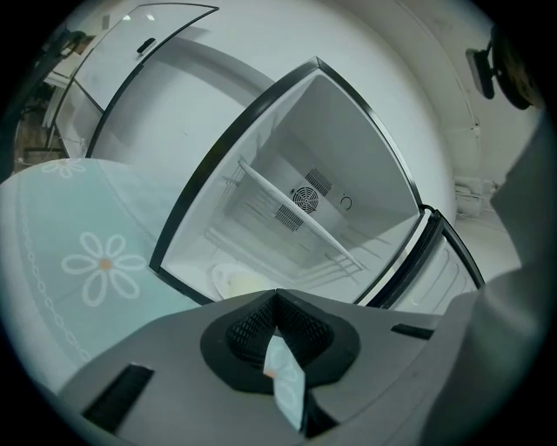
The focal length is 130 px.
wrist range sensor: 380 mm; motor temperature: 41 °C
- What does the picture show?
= A fisheye view over a gripper shows an open, mostly empty white fridge beside a pale blue flowered surface.
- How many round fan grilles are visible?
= There is one round fan grille.
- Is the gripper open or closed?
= Closed, or nearly so.
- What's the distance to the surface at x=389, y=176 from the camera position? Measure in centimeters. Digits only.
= 21.9
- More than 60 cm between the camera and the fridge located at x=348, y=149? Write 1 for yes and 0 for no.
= 0
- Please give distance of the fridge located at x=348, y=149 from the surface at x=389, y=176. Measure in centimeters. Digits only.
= 10.5
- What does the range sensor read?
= The wrist range sensor reads 380 mm.
